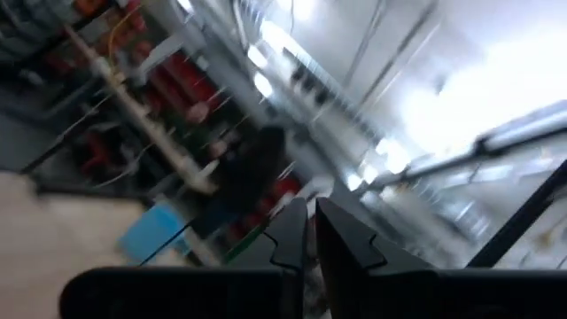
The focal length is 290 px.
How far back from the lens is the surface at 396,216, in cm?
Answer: 358.7 cm
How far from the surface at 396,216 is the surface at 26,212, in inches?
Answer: 146.5 in
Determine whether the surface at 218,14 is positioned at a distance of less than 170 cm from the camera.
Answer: no
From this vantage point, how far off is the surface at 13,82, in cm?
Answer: 208.8 cm
